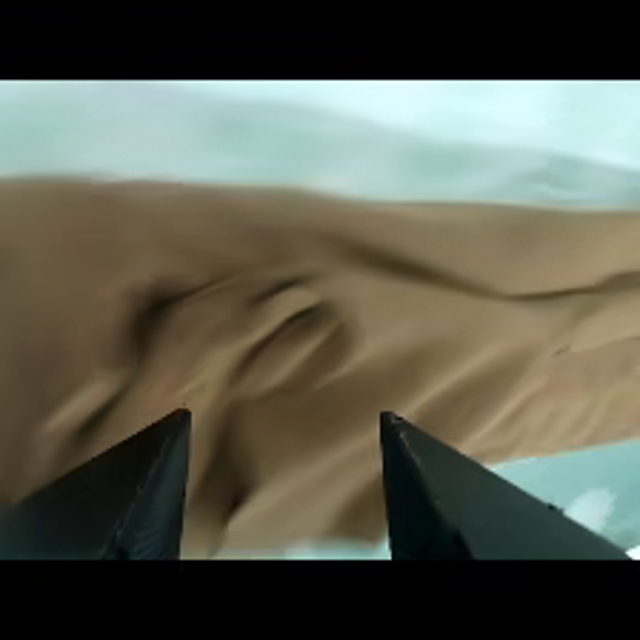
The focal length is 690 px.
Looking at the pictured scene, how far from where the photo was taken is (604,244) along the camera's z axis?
0.374 metres

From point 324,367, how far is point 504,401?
145mm

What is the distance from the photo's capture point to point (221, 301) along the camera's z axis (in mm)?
252

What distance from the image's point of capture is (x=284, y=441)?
0.306 metres

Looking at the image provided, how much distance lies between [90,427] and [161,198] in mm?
88

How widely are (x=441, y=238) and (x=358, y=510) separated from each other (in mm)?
154

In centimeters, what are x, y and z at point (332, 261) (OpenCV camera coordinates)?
(1.4, -2.8, 27.4)

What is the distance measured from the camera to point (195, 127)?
8.47 inches

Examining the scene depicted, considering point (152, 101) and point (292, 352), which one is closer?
point (152, 101)

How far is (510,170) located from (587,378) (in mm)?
192

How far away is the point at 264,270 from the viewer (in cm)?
25.7

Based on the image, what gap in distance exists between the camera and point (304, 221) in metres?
0.256

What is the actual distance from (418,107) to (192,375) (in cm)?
13.3

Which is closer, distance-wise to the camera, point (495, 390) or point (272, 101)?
point (272, 101)

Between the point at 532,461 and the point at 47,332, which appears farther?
the point at 532,461

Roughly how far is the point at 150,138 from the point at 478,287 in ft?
0.608

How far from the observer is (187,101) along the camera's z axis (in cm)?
21.0

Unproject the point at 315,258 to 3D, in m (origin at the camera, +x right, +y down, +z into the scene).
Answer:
(0.007, -0.028, 0.268)

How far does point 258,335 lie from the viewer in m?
0.270

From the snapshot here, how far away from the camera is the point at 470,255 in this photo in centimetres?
31.8

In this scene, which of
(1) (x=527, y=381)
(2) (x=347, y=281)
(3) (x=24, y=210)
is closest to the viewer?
(3) (x=24, y=210)

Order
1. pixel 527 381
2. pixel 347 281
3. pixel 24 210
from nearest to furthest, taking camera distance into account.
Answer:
1. pixel 24 210
2. pixel 347 281
3. pixel 527 381

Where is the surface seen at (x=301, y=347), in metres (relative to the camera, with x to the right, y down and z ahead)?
(0.001, 0.007, 0.288)
